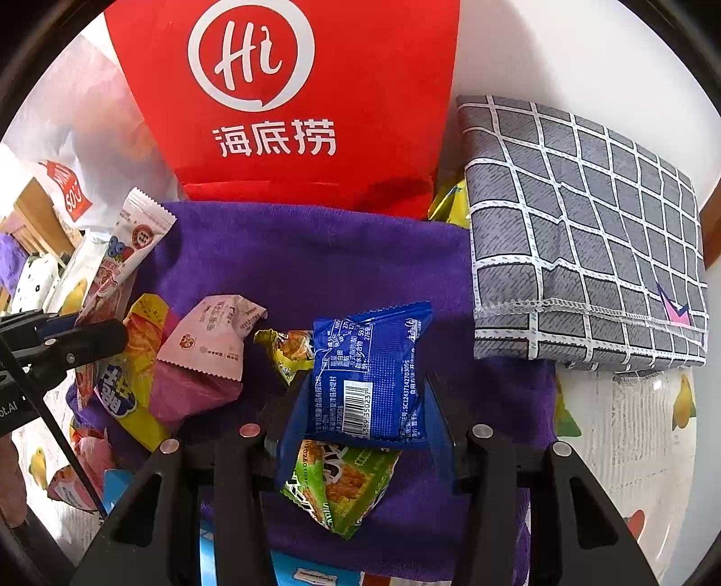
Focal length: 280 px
1. In this image, which is closer: the spot at pixel 531,147 or the green packet seen at 342,482?
The green packet seen at 342,482.
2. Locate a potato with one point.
Not visible.
3. Estimate the true distance between the spot at pixel 539,385 and the blue snack packet seen at 369,374.
About 9.9 cm.
4. Point to a pink-and-white packet.
207,347
5. Please report the distance between the lens and the grey checked folded cloth seen at 581,234.
About 14.9 cm.
